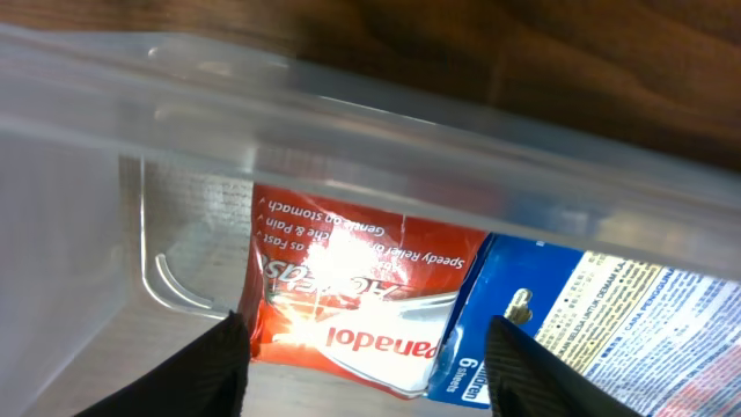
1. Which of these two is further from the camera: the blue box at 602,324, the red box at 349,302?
The blue box, I'd say.
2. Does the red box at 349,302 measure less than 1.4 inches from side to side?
nope
